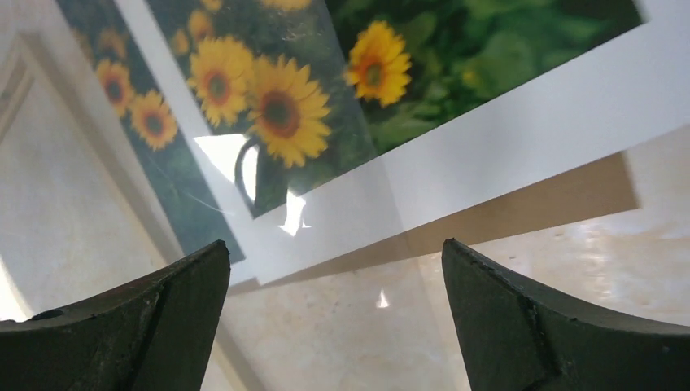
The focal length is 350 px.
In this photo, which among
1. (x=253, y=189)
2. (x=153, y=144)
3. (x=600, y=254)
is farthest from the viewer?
(x=153, y=144)

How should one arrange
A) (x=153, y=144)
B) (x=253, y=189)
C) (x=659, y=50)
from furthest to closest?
1. (x=153, y=144)
2. (x=253, y=189)
3. (x=659, y=50)

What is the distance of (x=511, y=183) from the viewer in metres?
0.196

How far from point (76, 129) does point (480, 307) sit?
1.277 ft

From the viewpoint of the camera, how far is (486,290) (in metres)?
0.103

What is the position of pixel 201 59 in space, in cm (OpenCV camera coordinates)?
(-10.6, -10.2, 25.8)

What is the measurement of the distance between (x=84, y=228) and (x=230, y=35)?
0.275 m

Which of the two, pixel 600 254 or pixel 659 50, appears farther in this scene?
pixel 600 254

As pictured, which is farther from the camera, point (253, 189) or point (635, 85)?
point (253, 189)

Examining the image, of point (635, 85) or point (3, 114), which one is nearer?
point (635, 85)

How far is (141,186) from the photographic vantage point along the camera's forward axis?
0.316 m

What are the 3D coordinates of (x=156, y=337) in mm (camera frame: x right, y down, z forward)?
(-48, 35, 88)

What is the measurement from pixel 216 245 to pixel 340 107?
0.127m

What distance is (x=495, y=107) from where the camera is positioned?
0.624 feet

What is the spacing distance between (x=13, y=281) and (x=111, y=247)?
0.752 feet

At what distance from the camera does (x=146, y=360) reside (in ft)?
0.274

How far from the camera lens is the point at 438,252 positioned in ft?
0.732

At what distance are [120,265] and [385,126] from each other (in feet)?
1.035

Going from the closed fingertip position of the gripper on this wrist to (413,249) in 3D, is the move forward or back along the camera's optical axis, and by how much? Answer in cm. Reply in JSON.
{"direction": "forward", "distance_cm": 8.0}

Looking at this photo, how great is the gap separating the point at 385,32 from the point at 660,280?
0.651 ft

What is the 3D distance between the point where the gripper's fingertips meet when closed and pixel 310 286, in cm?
13.1

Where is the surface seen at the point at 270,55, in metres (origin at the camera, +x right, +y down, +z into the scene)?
(-0.050, -0.095, 0.235)

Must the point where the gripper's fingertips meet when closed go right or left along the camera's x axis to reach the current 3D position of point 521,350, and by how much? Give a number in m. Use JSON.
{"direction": "right", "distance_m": 0.046}

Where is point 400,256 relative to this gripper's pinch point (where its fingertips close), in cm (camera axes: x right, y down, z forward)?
(4.1, 1.8, 8.5)

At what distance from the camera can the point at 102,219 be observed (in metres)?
0.352

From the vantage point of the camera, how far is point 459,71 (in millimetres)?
193

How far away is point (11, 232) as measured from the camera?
43.0 cm
